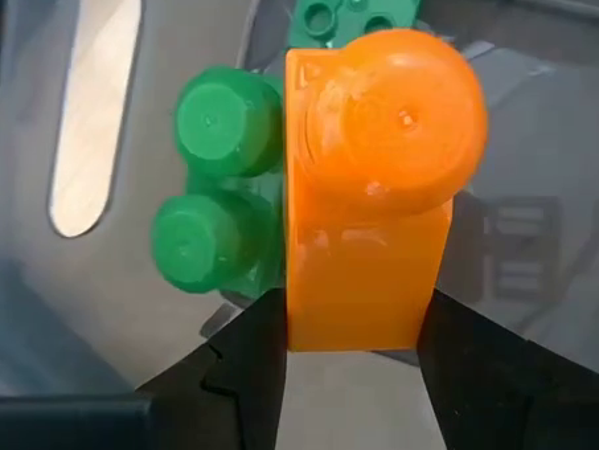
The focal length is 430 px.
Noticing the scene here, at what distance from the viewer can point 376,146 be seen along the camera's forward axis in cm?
6.1

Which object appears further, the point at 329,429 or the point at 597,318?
the point at 329,429

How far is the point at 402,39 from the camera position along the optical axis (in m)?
0.06

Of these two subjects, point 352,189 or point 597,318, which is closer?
point 352,189

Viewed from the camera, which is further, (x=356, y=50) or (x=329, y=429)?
(x=329, y=429)

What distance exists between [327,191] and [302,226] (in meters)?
0.01

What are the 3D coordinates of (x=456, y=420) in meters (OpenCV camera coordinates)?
(0.030, 0.037, 0.080)

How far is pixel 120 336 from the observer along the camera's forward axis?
16.6 centimetres

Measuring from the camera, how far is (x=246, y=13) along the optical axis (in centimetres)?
13.7

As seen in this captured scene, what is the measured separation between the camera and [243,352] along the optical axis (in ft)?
0.23

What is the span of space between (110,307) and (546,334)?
155mm

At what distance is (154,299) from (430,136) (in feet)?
0.43

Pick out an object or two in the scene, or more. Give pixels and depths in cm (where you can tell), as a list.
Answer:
- orange brick (370, 183): 6.3 cm
- green brick (217, 183)

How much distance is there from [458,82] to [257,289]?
0.08m

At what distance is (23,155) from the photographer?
0.16 meters

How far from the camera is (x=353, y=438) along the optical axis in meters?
0.15

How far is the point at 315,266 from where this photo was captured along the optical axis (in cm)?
8.1

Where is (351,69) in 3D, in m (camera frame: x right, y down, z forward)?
(0.008, -0.023, 0.062)
